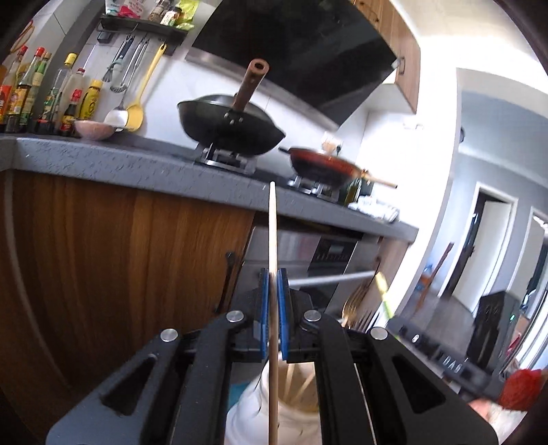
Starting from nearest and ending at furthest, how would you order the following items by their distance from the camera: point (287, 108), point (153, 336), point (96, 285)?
1. point (96, 285)
2. point (153, 336)
3. point (287, 108)

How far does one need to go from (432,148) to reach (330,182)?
30.23 inches

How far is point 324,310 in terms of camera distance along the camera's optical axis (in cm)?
69.1

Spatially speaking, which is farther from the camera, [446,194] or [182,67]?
[446,194]

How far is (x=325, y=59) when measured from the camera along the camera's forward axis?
0.728 m

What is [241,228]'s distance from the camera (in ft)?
1.268

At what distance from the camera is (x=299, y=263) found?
51.3 cm

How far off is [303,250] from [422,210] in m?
0.913

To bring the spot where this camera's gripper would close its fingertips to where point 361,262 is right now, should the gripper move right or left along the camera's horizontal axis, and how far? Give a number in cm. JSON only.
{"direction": "right", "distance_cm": 32.9}

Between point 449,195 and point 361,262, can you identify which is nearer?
point 361,262

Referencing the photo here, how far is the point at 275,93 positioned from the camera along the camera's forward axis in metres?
0.844

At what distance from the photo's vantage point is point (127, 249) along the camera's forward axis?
28.0 cm

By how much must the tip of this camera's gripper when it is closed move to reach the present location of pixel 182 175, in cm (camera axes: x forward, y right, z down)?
(13.8, -12.4, -10.2)

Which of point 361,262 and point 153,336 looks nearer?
point 153,336

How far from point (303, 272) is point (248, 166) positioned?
1.132 ft

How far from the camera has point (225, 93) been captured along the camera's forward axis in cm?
77.0

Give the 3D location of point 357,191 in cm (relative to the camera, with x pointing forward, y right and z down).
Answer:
(107.5, 46.5, -18.0)

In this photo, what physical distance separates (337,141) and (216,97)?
921 mm

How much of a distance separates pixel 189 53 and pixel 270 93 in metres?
0.416

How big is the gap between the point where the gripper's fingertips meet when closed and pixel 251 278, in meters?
0.326

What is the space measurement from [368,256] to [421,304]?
210.9 cm

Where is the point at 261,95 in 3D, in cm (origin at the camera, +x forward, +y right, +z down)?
(85.9, -4.7, -60.5)

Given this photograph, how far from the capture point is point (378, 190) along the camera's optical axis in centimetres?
120.8

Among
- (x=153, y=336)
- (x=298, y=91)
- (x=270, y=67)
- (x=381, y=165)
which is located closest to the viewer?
(x=153, y=336)

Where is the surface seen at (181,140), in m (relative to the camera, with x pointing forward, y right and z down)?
(0.750, -0.365, -0.338)

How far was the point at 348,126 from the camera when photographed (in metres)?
1.218

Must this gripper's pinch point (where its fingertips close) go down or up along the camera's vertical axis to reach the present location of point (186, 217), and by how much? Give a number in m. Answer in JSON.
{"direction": "up", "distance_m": 0.046}
